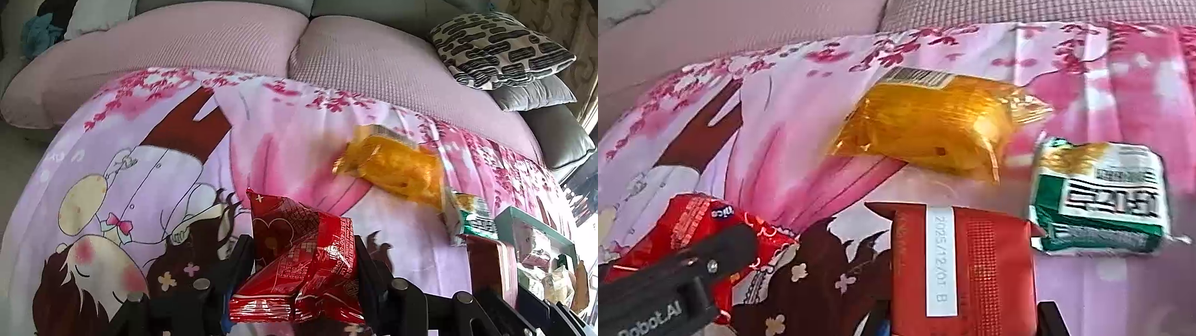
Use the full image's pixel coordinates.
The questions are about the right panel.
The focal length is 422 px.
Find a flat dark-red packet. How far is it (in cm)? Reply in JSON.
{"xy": [964, 307], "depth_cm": 10.8}
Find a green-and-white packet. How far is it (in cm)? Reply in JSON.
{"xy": [1100, 201], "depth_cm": 17.1}
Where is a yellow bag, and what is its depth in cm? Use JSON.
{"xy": [940, 125], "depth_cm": 21.1}
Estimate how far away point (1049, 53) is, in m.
0.29
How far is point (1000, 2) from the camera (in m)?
0.36
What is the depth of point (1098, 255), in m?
0.18
